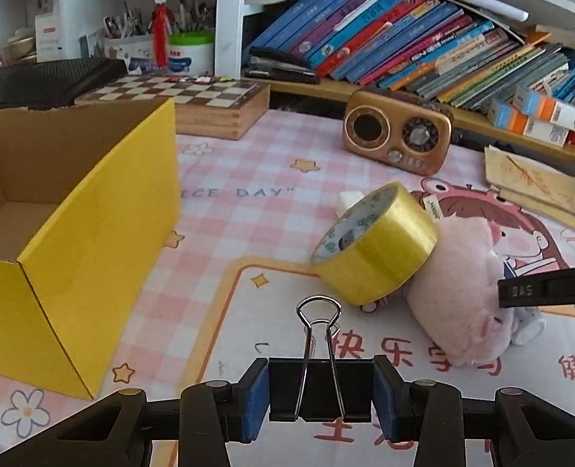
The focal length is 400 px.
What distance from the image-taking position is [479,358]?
0.238m

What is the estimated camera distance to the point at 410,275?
24.9 cm

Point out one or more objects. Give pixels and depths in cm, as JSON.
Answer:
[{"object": "brown retro radio", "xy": [398, 137], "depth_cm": 47.2}, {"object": "open yellow cardboard box", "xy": [100, 243], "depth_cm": 22.3}, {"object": "gold tape roll", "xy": [376, 243], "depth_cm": 24.3}]

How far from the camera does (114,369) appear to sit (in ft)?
0.782

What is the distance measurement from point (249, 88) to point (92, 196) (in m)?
0.428

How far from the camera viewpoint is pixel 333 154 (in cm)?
51.2

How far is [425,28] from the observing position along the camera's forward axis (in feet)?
1.915

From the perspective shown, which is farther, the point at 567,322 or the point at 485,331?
the point at 567,322

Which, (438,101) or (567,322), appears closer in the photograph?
(567,322)

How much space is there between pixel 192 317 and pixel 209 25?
0.713 metres

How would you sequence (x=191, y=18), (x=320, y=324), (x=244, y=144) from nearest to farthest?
(x=320, y=324)
(x=244, y=144)
(x=191, y=18)

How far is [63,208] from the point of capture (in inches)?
7.06

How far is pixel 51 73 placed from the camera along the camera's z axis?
25.18 inches

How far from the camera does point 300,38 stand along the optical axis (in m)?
0.643

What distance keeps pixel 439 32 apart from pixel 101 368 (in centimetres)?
67.0

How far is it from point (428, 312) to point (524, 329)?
0.268ft

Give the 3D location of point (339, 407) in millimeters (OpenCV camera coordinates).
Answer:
(17, 59, 126)

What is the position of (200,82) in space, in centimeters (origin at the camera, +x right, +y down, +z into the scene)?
(-14.0, -24.1, 59.0)
